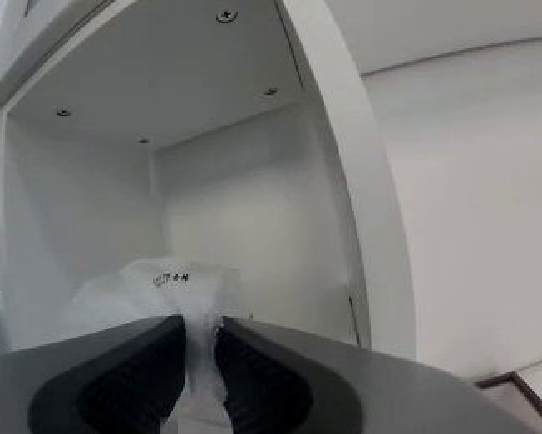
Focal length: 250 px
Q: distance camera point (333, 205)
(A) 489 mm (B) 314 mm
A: (B) 314 mm
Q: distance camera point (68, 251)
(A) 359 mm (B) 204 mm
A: (B) 204 mm
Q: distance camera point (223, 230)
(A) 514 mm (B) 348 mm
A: (B) 348 mm
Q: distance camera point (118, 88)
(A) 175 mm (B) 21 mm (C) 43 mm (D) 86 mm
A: (A) 175 mm
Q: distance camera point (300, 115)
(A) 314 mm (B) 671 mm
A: (A) 314 mm
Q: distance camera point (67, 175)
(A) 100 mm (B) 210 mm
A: (B) 210 mm
